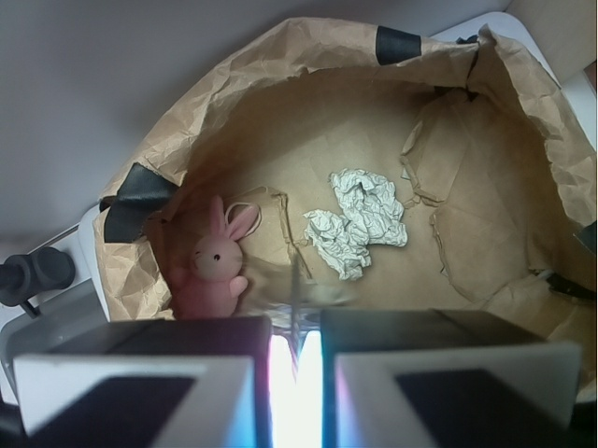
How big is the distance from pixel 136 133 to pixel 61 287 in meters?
0.167

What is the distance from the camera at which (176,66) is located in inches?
6.58

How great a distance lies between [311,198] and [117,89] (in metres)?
0.146

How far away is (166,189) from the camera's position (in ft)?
0.475

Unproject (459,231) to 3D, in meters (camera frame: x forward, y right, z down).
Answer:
(0.223, 0.129, 0.003)

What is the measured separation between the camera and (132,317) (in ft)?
0.449

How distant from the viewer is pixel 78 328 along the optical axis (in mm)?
275

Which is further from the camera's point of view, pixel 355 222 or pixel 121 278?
pixel 355 222

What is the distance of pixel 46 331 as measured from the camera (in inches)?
11.02

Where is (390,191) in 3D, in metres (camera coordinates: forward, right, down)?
(0.218, 0.075, -0.026)

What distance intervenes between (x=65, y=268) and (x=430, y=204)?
31.6cm

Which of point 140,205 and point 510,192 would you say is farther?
point 510,192

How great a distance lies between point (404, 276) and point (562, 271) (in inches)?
3.95

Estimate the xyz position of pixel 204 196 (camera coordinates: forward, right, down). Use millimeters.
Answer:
(239, -62, -25)

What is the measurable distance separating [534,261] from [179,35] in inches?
10.08

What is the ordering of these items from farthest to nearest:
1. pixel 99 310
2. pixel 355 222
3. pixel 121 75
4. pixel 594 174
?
pixel 99 310 → pixel 355 222 → pixel 121 75 → pixel 594 174

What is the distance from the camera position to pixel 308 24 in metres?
0.146

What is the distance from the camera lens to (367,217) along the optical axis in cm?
20.2

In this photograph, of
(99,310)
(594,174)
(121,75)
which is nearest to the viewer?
(594,174)

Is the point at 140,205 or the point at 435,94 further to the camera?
the point at 435,94

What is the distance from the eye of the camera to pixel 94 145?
20.0 cm

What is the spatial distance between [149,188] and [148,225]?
1.8 centimetres

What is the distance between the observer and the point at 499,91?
0.499 ft
